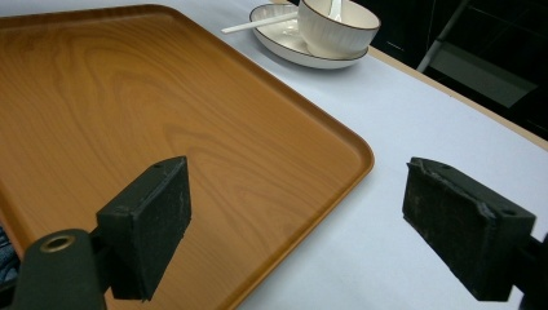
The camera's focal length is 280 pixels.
Operator: Distance from pixel (207,84) to pixel (160,67)? Report lengths in inches. A rough figure will do. Tell me briefly.
Robot: The straight-line distance between pixel (160,67) and pixel (207,84) is 2 inches.
Operator: What distance separates pixel (154,171) from the camera? Report lengths in inches. A rough figure will do. Tell me briefly.
Robot: The camera is separated from pixel (154,171) by 3 inches.
Operator: Distance, pixel (454,72) to pixel (465,220)? Report lengths in inches. A rough figure will do. Tell me briefly.
Robot: The estimated distance from pixel (465,220) to pixel (454,72) is 71 inches.
Operator: Next: pixel (454,72) or pixel (521,177), which is closer to the camera? Tell me briefly.
Robot: From the camera's viewpoint, the closer of pixel (454,72) and pixel (521,177) is pixel (521,177).
